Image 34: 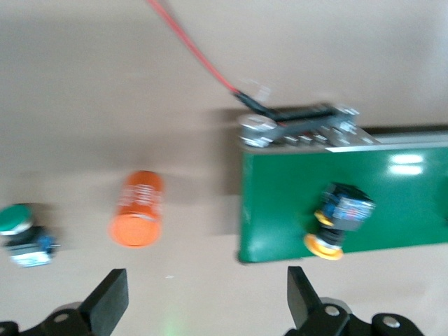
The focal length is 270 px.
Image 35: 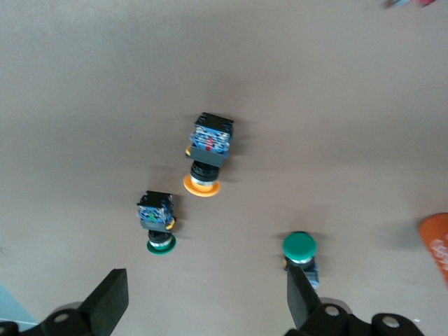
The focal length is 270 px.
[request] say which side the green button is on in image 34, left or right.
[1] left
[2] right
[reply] 1
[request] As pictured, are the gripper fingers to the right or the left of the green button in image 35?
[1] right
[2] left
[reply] 2
